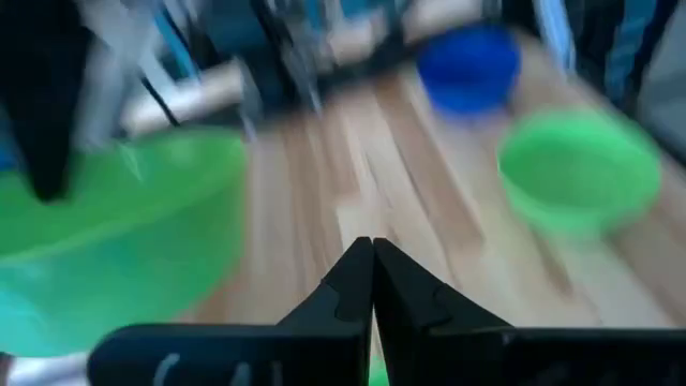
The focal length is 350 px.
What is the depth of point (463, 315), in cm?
6.1
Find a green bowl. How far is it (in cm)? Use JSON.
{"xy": [577, 157], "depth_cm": 30.4}
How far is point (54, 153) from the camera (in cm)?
15.7
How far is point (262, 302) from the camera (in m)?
0.317
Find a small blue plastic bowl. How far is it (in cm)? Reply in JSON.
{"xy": [470, 60], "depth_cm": 41.1}
